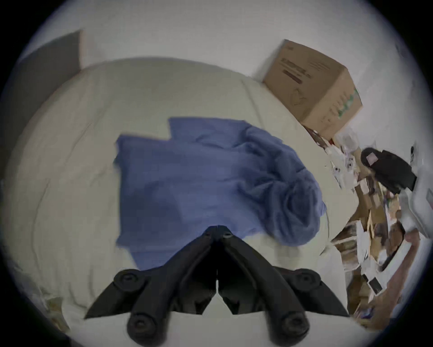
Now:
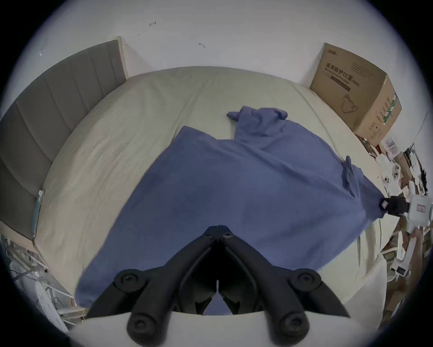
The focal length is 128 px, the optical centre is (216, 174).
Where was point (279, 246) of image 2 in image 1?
[159, 215]
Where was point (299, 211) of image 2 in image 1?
[193, 180]
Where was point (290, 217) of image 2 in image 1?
[178, 185]
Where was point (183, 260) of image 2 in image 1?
on the gripper
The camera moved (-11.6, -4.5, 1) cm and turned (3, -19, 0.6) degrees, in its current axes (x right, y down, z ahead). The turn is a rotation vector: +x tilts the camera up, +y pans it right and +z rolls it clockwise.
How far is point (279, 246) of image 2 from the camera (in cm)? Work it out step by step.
Same point in image 1: (159, 215)
Lens distortion: too large to triangulate
Depth by eye: about 15.8 cm
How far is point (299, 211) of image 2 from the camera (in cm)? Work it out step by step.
Same point in image 1: (193, 180)
Lens distortion: too large to triangulate
Depth by eye: about 19.0 cm
